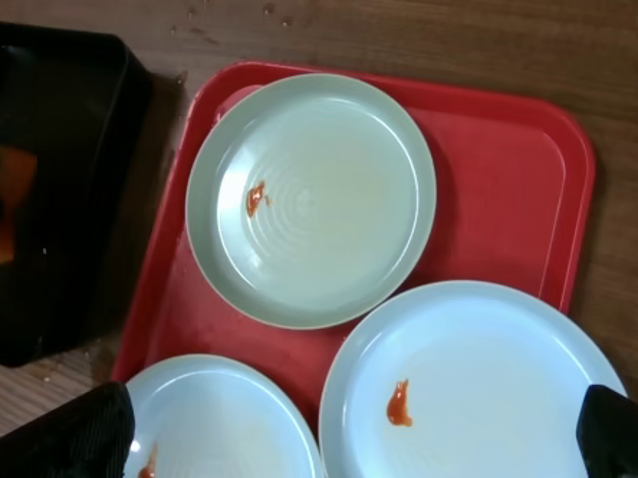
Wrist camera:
If I'm looking through this camera, how far away is the spot at [25, 448]?
7.0 cm.
I want to know how far the spot at [6, 10] is from the camera.
47.5 cm.
Determine the distance from the spot at [397, 401] to the spot at [6, 10].
51.5 cm.
What's the z-distance of the spot at [249, 379] from the camera?
33.0 cm.
Tell me the distance between the camera and the spot at [397, 401].
30.6 cm.
Between the spot at [441, 78] and the spot at [72, 358], which is further from where the shot was taken?
The spot at [72, 358].
What's the camera's distance to the spot at [250, 405]?
33.3 cm.
Distance from the spot at [249, 379] to the spot at [441, 78]?
25.9 cm.
